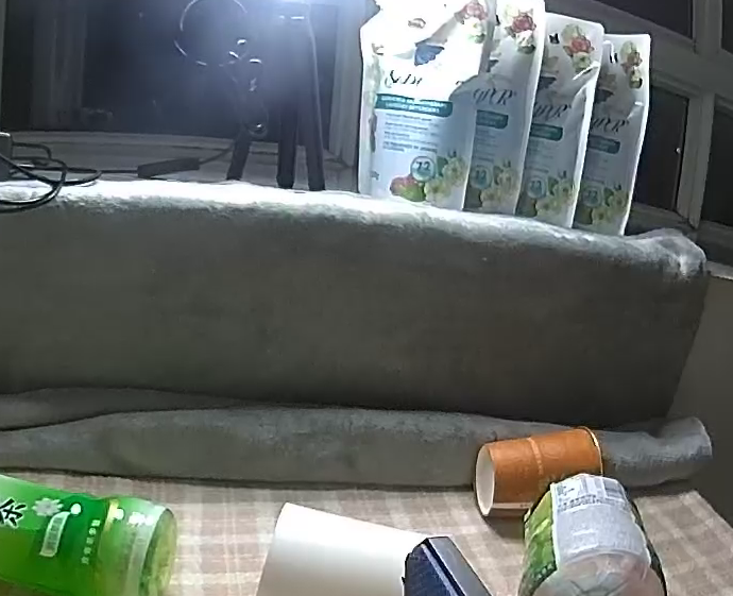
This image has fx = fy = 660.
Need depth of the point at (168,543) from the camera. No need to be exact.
~31 centimetres
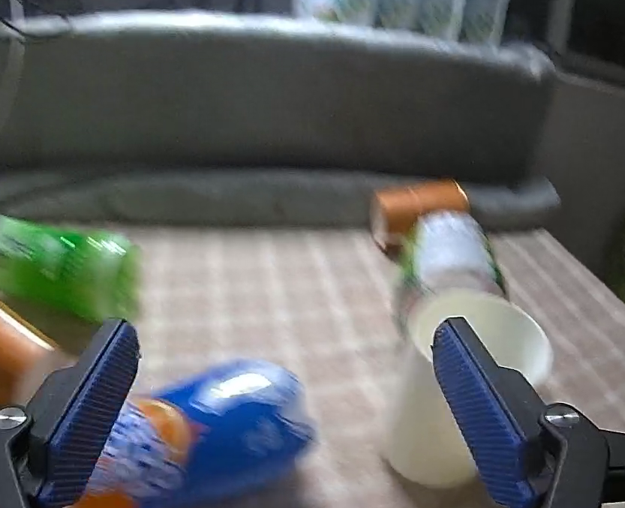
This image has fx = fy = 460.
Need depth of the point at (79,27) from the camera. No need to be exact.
~36 centimetres
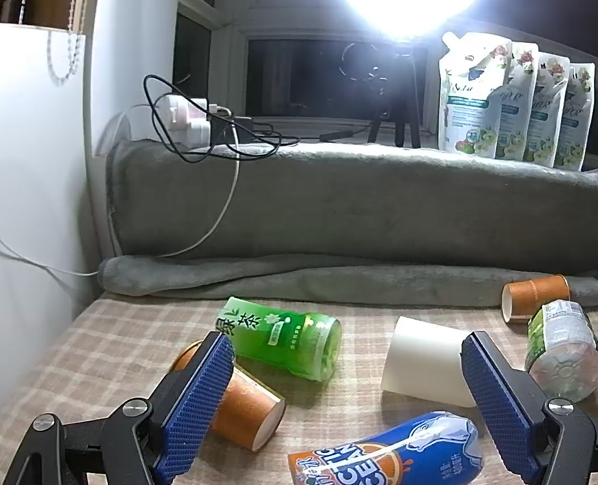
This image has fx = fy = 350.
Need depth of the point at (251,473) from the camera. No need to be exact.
~22 centimetres
